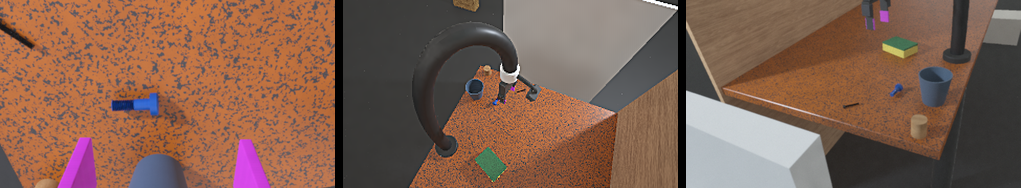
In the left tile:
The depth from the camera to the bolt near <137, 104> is thirty-one centimetres.
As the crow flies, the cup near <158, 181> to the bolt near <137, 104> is eight centimetres.
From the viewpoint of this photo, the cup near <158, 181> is thirty-one centimetres away.
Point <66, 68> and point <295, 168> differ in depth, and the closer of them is point <66, 68>.
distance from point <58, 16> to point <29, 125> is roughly thirteen centimetres
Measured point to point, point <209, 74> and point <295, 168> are seventeen centimetres apart.
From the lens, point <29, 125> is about thirty-four centimetres away.
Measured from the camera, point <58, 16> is twenty-eight centimetres away.
